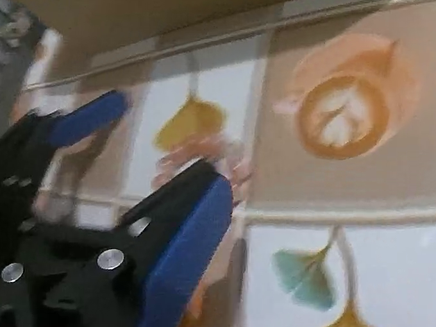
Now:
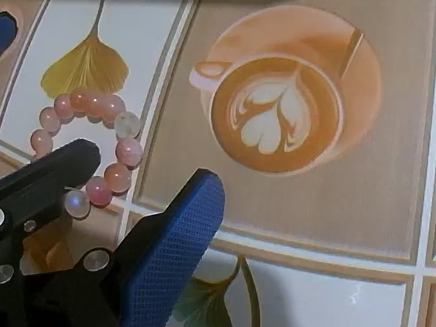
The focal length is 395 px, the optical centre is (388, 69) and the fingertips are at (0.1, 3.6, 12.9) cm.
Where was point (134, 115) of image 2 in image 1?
[237, 144]
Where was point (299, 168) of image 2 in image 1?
[368, 150]
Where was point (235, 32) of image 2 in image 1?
[303, 66]
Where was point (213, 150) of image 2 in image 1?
[300, 154]
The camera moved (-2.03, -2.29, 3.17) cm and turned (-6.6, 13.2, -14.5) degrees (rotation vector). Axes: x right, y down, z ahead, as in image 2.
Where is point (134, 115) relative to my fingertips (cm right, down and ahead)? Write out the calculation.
In image 1: (237, 144)
Lens distortion: too large to triangulate
Depth: about 11.9 cm
Right of the camera: about -9.0 cm
Down from the camera: about 1.7 cm
Offset = (right, down, depth) - fingertips = (-9.0, 1.7, 11.9) - (0.1, 3.6, 12.9) = (-9.1, -1.9, -1.0) cm
Would closing now pinch that exact spot? no
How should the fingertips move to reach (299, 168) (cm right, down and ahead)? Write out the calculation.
In image 1: (368, 150)
Lens distortion: small
With the camera's turn undone = (368, 150) rotated by (6.6, -13.2, 14.5) degrees = (261, 87)
Shift in y = 87 - 168 = -81 px
Pixels from centre = 87 - 69 = 18 px
Depth = (focal length * move down - pixels from centre * move ahead) / shift = (395 * (-2.29) - 18 * 3.17) / (-81) = (-904.55 - 57.06) / (-81) = -961.61 / (-81) = 11.9 cm
Right of the camera: about -2.8 cm
Down from the camera: about 3.1 cm
Offset = (right, down, depth) - fingertips = (-2.8, 3.1, 11.9) - (0.1, 3.6, 12.9) = (-2.9, -0.5, -1.0) cm
Would closing now pinch that exact spot? maybe
